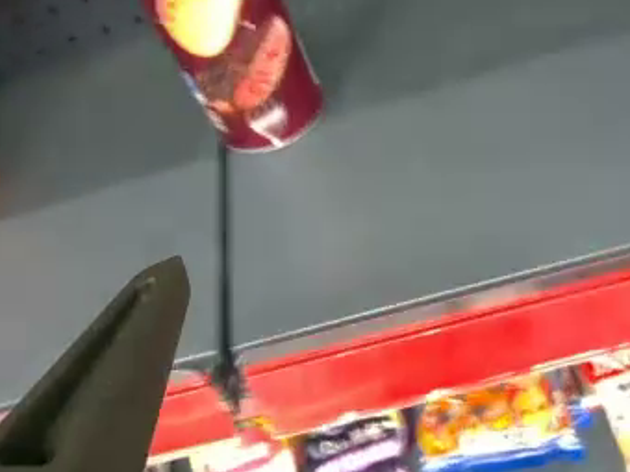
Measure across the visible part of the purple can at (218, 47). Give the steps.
Physical span ~ 6.0 cm
Edge pixels: (180, 69), (287, 9)
Apparent span = sqrt((287 - 180)**2 + (69 - 9)**2) = 123 px
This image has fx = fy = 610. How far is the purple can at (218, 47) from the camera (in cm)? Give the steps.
Depth = focal length * physical span / apparent span = 610 * 6.0 / 123 = 29.8 cm
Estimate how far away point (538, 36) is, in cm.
33.8
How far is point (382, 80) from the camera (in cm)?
34.7
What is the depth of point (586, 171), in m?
0.277
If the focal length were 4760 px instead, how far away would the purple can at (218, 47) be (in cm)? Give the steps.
Depth = focal length * physical span / apparent span = 4760 * 6.0 / 123 = 232.2 cm
